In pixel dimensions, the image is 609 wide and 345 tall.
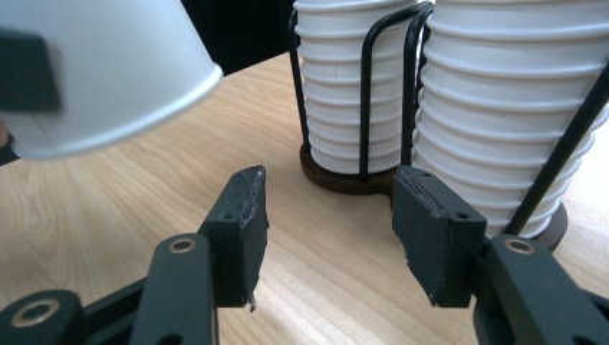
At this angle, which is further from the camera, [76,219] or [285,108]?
[285,108]

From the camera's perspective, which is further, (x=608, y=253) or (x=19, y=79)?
(x=608, y=253)

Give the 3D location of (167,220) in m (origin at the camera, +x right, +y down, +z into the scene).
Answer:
(-0.110, 0.039, 0.252)

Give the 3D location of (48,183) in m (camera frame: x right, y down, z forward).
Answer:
(-0.264, 0.012, 0.320)

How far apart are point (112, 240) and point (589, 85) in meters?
0.300

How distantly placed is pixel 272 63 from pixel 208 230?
0.521 metres

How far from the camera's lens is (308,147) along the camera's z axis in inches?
10.91

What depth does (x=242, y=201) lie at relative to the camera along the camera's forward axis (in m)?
0.079

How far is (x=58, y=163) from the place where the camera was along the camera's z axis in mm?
353

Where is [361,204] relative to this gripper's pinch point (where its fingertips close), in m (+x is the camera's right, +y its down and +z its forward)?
(0.035, 0.019, 0.128)

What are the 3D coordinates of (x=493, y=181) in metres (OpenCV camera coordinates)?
(0.097, 0.005, 0.159)

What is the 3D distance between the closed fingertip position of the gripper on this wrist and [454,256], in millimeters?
50

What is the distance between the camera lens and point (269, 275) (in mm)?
199

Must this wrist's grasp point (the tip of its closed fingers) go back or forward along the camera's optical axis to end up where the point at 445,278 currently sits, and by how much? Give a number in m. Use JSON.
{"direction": "back", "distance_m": 0.039}

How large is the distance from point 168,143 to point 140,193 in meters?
0.089

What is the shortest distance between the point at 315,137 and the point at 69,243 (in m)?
0.212

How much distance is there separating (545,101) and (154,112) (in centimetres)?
15.7

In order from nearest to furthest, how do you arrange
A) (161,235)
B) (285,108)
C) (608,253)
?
(608,253) → (161,235) → (285,108)

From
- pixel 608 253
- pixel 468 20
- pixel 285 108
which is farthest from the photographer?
pixel 285 108

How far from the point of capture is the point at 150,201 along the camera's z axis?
0.274 m

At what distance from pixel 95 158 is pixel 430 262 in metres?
0.383

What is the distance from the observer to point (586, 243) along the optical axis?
190 millimetres

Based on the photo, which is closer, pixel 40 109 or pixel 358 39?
pixel 40 109

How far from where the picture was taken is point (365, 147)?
0.737 feet

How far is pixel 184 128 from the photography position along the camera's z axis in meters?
0.383

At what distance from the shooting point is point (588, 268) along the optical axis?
0.581 feet

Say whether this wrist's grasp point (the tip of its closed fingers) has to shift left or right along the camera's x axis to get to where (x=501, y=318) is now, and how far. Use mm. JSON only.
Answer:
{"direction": "right", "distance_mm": 31}
